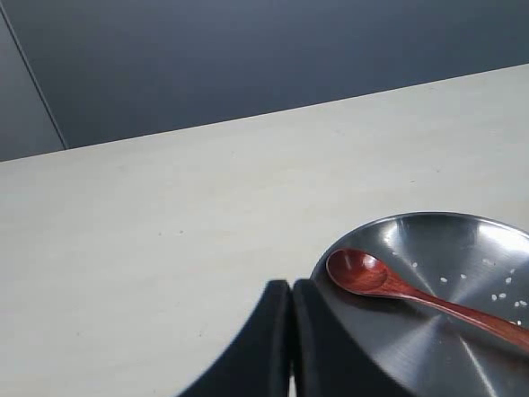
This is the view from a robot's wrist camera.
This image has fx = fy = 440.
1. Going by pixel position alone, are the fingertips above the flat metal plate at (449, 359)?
yes
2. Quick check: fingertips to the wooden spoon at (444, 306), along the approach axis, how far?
16.5 cm
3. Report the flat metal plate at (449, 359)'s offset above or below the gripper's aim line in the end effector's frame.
13.3 cm down
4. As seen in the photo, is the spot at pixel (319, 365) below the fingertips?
yes
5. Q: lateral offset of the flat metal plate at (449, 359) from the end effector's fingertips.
10.6 cm right
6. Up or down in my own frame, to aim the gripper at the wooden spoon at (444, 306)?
down
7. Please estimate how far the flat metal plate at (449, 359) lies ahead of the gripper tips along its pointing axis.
13.7 cm
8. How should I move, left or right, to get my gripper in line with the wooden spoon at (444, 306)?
right
